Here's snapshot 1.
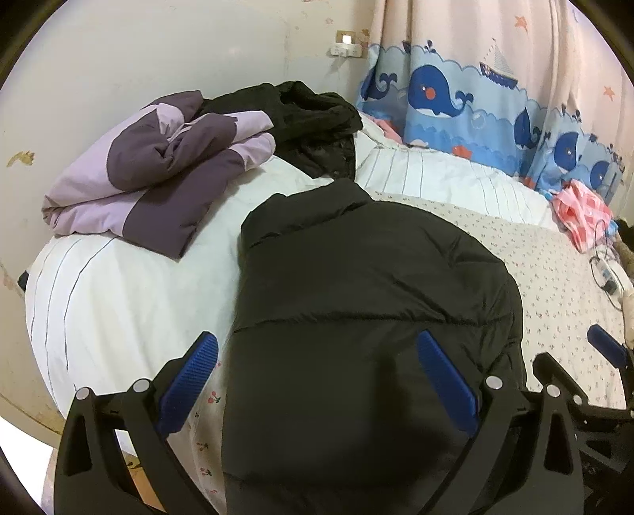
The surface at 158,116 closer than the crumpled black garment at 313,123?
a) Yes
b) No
a
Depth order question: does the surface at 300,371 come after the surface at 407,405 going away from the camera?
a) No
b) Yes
b
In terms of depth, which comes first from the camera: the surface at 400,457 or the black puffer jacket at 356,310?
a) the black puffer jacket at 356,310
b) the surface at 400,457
b
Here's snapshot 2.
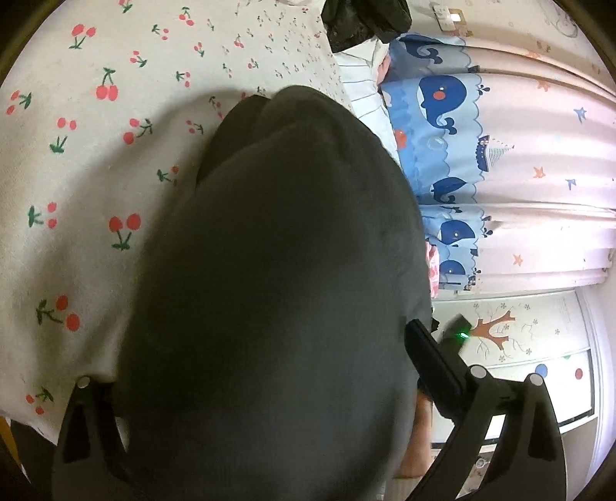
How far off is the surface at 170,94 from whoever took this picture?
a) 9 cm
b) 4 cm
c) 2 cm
a
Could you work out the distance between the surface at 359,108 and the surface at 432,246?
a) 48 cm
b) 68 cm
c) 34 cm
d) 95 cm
d
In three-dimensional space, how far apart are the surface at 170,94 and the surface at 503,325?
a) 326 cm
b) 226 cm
b
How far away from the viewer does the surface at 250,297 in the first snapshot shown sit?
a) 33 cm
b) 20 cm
b
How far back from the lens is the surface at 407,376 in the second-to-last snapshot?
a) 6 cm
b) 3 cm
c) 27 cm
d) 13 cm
d
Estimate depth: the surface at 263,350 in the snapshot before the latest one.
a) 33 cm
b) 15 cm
b
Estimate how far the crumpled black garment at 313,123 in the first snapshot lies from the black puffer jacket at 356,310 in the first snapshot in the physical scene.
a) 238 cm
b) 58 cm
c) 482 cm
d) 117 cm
b
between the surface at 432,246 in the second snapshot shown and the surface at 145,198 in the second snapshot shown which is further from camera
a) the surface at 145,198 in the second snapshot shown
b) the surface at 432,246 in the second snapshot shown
b
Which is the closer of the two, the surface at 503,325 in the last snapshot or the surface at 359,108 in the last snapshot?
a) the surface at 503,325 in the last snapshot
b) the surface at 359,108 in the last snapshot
b
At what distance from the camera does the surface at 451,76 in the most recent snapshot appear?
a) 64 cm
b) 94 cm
a
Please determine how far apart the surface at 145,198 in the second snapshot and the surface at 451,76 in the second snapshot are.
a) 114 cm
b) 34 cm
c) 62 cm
a
